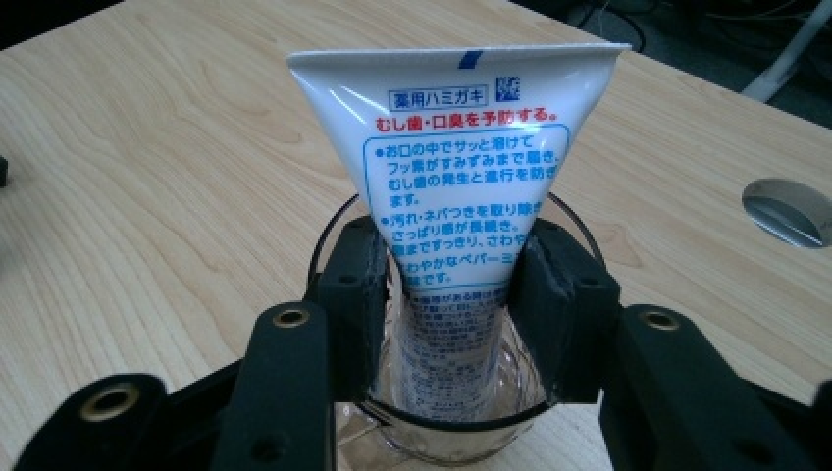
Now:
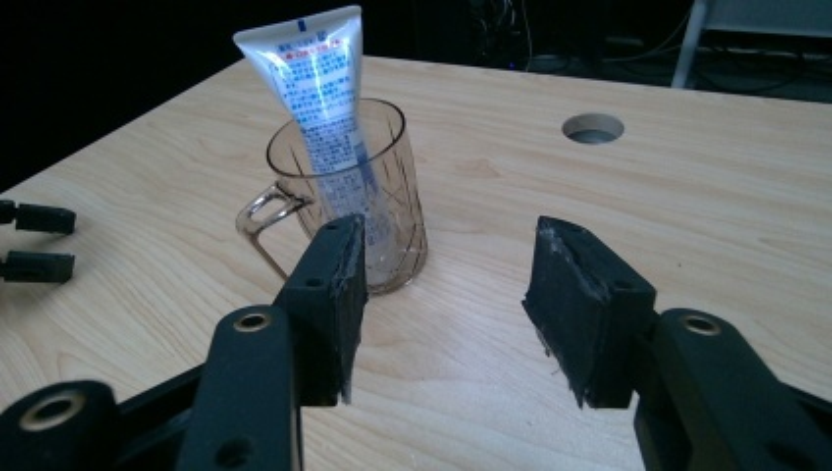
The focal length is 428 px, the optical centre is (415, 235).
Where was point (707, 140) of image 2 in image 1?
out of view
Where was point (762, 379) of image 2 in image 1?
on the gripper
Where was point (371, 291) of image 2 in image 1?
[435, 462]
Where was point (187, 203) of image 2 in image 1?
[172, 177]
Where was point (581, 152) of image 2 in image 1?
[776, 255]
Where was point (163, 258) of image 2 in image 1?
[125, 275]
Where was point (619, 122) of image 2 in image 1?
[829, 208]
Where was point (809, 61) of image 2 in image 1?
out of view
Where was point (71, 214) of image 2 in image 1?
out of view
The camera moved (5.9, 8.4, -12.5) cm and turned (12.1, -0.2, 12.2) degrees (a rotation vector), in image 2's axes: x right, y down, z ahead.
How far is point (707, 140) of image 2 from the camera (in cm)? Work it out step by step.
Same point in image 1: out of view, so can't triangulate
Depth by eye ≈ 32.7 cm
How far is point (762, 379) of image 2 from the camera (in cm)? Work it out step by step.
Same point in image 1: it moves with the camera, so can't triangulate
Depth by eye ≈ 5.6 cm
